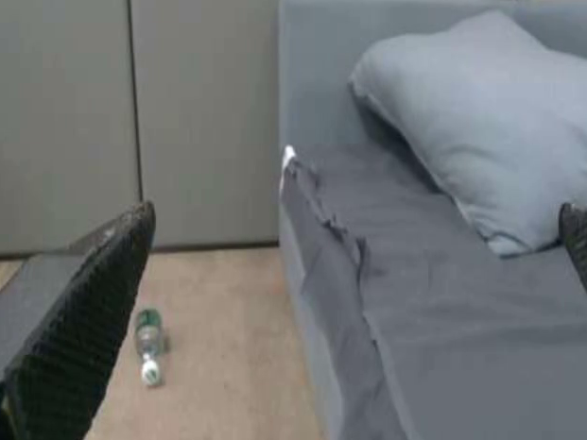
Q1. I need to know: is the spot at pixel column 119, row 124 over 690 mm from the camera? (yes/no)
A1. Yes.

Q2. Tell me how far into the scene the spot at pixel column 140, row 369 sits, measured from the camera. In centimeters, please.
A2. Close to 102.5 cm.

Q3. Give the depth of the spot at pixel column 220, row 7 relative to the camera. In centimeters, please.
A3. Roughly 140.6 cm.

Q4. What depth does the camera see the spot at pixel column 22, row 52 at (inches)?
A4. Around 54.2 in.

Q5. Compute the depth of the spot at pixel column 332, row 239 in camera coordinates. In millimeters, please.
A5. Depth: 695 mm.

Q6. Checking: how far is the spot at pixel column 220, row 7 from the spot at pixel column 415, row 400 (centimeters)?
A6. Somewhere around 122.0 cm.

